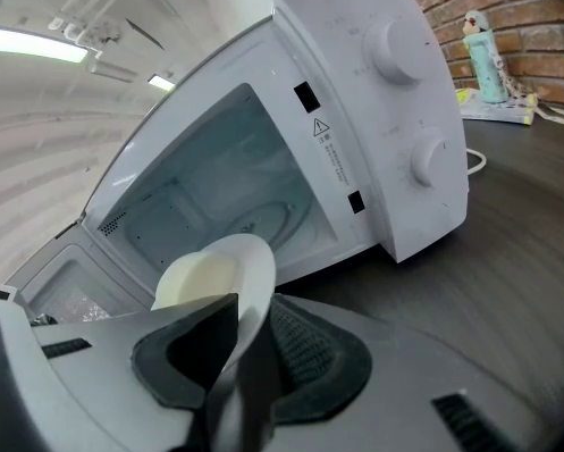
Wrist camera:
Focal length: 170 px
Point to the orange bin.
I can't answer that: there isn't an orange bin in the photo.
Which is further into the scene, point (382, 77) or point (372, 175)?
Point (372, 175)
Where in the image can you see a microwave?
(364, 92)
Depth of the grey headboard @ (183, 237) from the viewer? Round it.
No grey headboard in view, so I can't say.
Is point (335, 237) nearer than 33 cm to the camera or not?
Yes
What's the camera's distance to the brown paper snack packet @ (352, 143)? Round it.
This photo doesn't show any brown paper snack packet.
